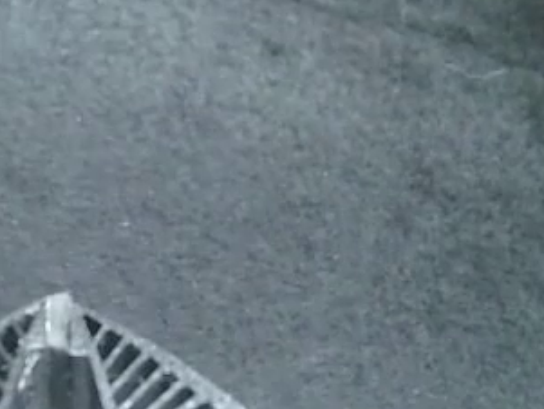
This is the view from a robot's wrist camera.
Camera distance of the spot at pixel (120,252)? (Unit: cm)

16 centimetres.

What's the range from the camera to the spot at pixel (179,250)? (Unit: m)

0.16 metres.

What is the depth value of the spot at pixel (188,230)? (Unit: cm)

17 centimetres.

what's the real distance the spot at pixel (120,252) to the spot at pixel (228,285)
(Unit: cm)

2 centimetres.

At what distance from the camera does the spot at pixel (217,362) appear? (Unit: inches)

6 inches.

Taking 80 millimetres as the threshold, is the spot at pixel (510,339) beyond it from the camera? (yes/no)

Yes.

